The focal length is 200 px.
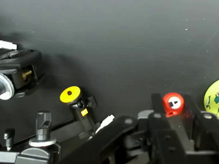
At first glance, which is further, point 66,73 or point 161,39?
point 66,73

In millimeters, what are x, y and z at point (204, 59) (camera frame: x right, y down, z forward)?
(149, -36, 302)

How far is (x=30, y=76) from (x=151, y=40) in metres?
0.183

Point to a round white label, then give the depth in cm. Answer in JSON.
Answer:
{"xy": [174, 103], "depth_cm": 15.6}

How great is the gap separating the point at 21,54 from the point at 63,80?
7.6cm

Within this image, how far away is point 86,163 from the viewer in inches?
3.50

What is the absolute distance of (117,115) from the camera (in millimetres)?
376

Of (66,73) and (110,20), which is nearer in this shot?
(110,20)

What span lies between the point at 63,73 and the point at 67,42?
2.17 inches

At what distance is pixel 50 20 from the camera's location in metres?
0.327

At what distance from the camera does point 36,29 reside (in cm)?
33.7

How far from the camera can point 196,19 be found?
282 mm

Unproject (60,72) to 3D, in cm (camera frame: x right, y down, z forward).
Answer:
(-8.2, -1.7, 36.0)

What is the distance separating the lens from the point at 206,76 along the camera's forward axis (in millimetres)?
312

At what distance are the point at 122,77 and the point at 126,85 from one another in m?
0.017

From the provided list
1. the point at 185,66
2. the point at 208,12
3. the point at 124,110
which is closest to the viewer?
the point at 208,12

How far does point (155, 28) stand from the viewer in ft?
0.981

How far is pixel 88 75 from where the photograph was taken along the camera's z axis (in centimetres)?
35.3
